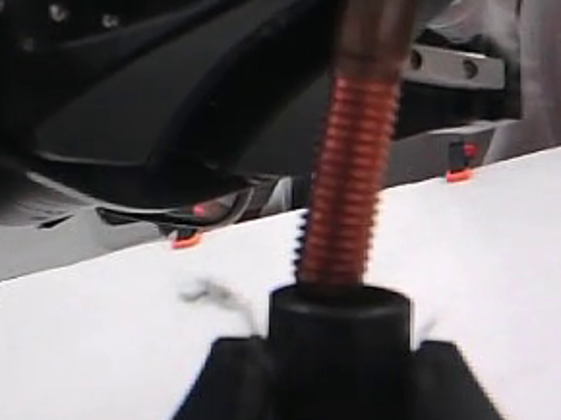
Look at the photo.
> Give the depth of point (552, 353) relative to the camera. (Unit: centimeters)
41 cm.
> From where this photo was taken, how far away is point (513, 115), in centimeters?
20 cm.
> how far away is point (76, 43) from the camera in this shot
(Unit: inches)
5 in.
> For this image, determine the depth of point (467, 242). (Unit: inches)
22 in.
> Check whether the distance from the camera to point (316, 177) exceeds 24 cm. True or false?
False.
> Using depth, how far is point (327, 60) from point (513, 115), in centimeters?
8 cm.
